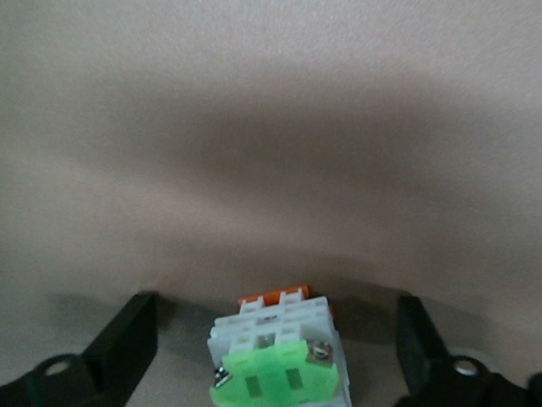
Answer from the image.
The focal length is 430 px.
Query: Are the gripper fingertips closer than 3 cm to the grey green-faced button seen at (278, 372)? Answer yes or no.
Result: No
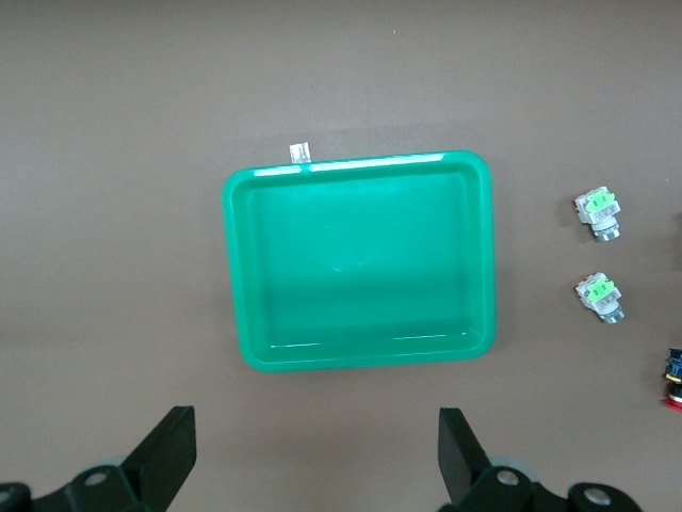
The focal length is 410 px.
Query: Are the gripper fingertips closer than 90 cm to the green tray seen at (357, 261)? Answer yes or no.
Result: Yes
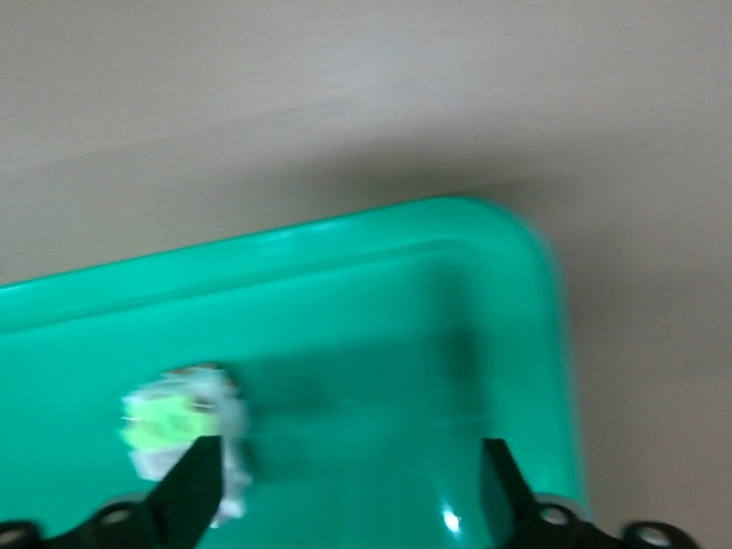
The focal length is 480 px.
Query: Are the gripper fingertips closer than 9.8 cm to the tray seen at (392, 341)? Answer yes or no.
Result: Yes
